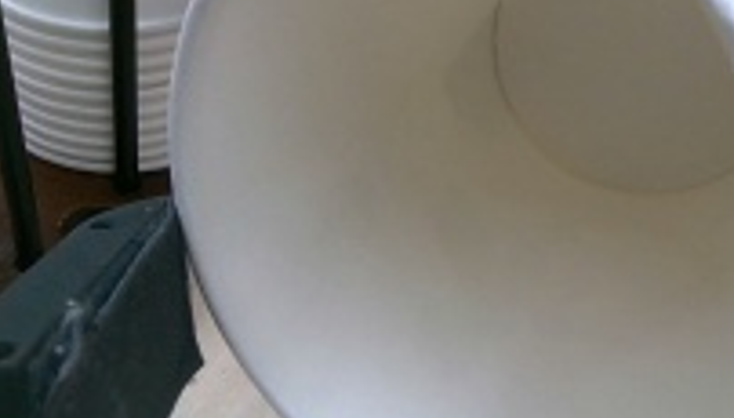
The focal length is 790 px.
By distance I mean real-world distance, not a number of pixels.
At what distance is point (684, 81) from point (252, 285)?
0.06m

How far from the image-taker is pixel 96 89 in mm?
221

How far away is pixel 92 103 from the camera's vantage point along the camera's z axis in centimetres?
22.4

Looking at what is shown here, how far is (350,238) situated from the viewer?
0.325 ft

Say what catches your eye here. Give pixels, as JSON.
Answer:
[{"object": "round base deep within", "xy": [499, 190]}]

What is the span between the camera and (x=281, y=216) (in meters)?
0.09

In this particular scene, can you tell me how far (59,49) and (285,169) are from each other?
0.478 feet

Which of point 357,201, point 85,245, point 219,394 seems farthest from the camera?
point 219,394

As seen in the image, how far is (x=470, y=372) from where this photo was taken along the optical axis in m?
0.10

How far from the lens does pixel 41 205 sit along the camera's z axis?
231 mm

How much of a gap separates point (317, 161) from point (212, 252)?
1.6 centimetres

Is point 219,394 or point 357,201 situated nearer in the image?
point 357,201

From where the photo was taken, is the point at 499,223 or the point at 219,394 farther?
the point at 219,394

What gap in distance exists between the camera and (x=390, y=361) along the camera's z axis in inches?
3.84

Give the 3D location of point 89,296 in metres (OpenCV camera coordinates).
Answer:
(-0.025, 0.008, 0.072)

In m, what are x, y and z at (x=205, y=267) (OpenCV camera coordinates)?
(-0.018, 0.006, 0.089)

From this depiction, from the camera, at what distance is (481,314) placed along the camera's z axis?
0.10 meters
